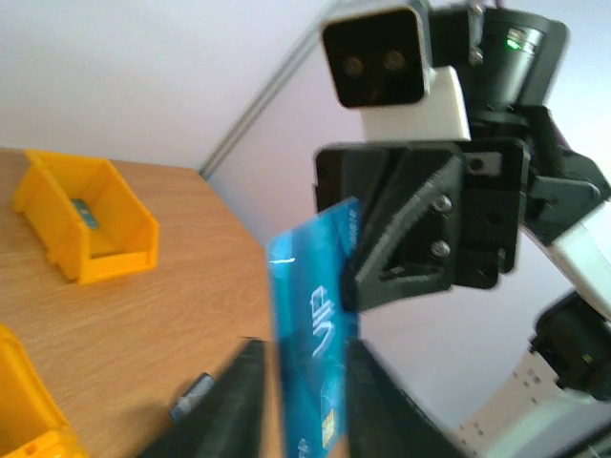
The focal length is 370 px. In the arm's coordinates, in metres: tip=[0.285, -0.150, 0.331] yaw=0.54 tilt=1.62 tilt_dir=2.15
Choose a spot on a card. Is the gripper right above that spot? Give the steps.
Card: pixel (315, 315)
Going straight down, the gripper lands at: (301, 361)
Gap right in the image: about -0.001 m
Gap up in the image: about 0.010 m
Image right, in the arm's axes = (cos(yaw), sin(yaw)) = (cos(0.54), sin(0.54)) = (0.858, 0.514)
Image up, in the arm's axes = (-sin(yaw), cos(yaw)) = (-0.514, 0.858)
Move = gap right * image right + gap up * image up = -0.001 * (0.858, 0.514) + 0.010 * (-0.514, 0.858) = (-0.006, 0.008) m
Target = tip + move = (0.285, -0.150) + (-0.006, 0.008) = (0.279, -0.142) m
Distance to move = sqrt((-0.006)^2 + 0.008^2) = 0.010 m
Lined up (within 0.02 m)? 0.010 < 0.02, so yes
